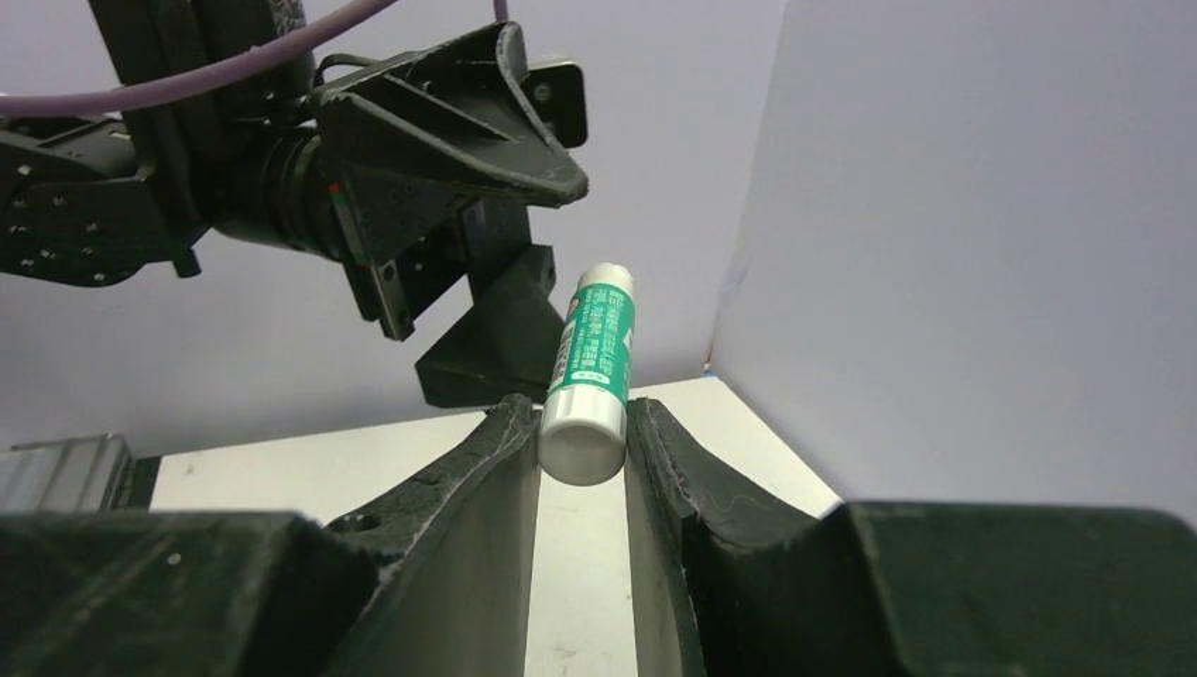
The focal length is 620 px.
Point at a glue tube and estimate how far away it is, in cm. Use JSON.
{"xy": [583, 422], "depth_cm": 12.8}
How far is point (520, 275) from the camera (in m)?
0.27
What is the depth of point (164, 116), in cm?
23.4
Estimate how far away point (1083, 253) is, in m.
0.46
